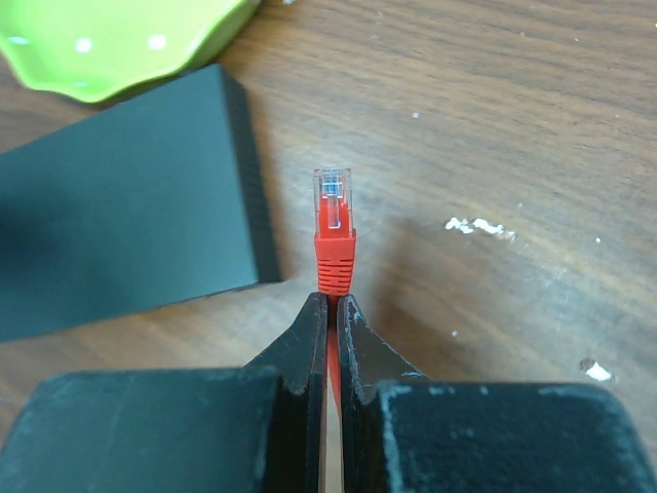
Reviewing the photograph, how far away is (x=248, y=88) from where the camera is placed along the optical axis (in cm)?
20.0

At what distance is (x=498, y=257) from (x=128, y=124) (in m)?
0.18

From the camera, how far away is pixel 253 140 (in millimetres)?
194

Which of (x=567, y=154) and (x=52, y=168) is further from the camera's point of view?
(x=52, y=168)

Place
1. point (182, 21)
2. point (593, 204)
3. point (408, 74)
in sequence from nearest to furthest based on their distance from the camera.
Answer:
1. point (593, 204)
2. point (408, 74)
3. point (182, 21)

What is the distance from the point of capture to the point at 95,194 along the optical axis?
0.19 m

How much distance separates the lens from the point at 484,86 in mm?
167

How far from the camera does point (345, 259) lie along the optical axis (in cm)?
13.5

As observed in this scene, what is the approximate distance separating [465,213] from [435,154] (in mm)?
28

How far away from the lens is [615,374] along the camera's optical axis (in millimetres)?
149

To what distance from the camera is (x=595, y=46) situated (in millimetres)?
156

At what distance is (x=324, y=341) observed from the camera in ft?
0.34

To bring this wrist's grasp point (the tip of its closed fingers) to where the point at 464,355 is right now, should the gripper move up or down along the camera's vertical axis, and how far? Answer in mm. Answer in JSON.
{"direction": "down", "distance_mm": 24}

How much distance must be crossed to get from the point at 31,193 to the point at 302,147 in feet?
0.47

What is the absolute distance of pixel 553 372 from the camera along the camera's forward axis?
0.15 meters

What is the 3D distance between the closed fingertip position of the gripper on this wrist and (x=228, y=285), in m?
0.05

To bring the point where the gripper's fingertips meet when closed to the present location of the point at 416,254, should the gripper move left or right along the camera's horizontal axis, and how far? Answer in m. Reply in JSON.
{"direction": "right", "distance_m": 0.035}

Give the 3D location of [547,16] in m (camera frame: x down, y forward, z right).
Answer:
(-0.095, 0.161, 0.085)

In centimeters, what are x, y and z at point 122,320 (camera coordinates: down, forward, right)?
(3.7, 21.7, -11.6)

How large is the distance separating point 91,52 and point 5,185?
0.09 metres

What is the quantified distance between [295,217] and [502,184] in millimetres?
91

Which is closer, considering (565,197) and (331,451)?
(565,197)

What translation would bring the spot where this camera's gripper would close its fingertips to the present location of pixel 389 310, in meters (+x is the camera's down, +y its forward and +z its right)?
(0.007, 0.026, 0.024)

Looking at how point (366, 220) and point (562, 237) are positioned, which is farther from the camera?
point (366, 220)

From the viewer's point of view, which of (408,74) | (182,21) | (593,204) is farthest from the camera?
(182,21)

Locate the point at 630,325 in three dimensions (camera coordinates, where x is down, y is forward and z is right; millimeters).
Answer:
(27, 149, 110)

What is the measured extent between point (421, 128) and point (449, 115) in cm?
1.3
